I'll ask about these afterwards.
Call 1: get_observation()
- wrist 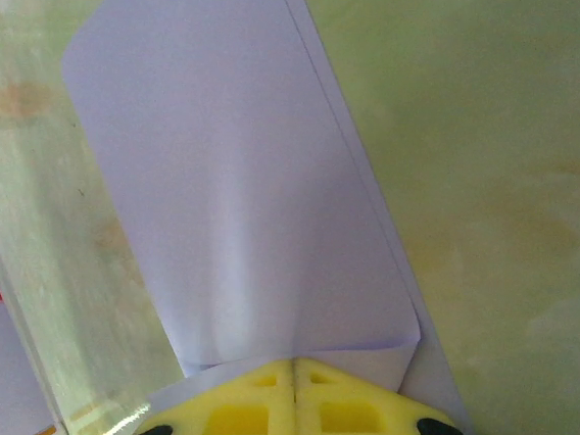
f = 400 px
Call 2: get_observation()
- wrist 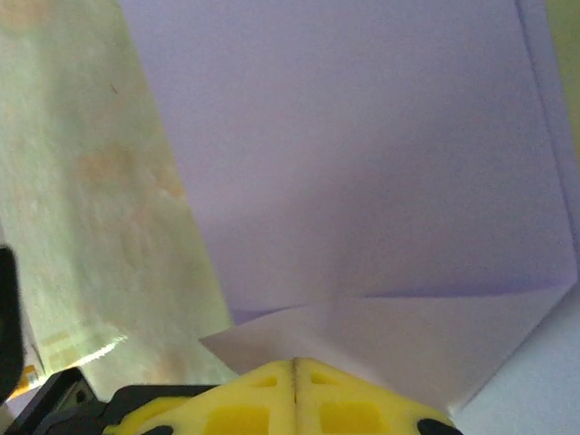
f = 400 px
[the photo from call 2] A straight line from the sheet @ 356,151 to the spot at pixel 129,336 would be nineteen centimetres long.
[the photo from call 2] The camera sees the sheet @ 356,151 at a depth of eight centimetres.
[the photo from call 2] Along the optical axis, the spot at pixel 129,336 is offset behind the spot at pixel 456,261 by fourteen centimetres.
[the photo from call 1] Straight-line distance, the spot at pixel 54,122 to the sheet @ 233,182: twelve centimetres.
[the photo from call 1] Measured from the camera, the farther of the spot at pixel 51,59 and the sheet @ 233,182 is the spot at pixel 51,59.
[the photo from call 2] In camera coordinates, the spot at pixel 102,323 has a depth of twenty-four centimetres.
